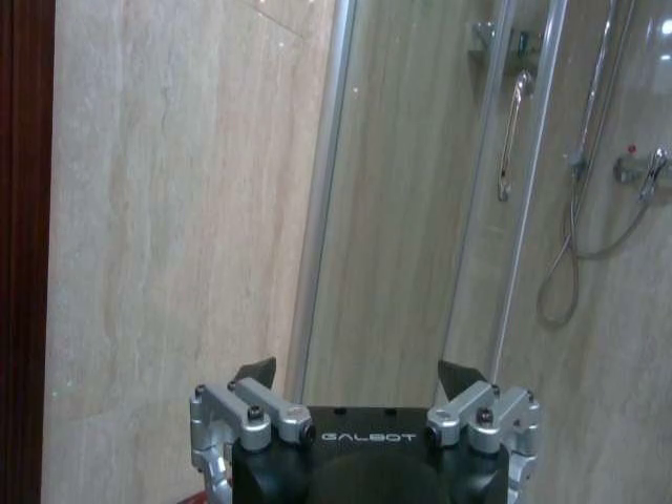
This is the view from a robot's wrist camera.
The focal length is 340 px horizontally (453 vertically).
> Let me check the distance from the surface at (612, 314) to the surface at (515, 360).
around 31.6 cm
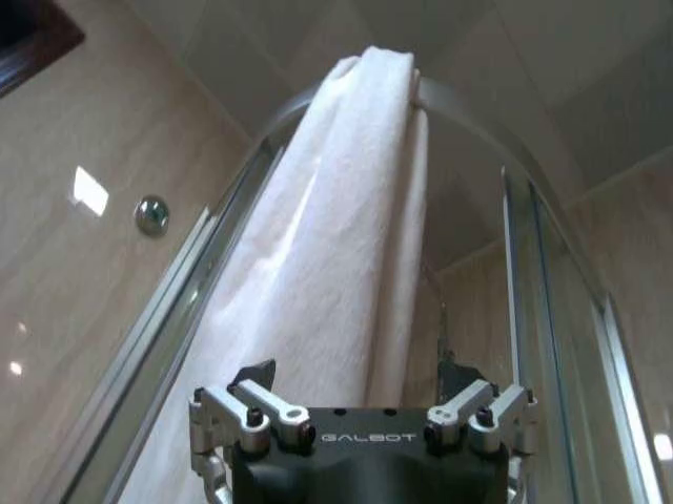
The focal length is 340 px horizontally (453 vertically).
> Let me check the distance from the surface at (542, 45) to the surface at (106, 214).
around 125.9 cm
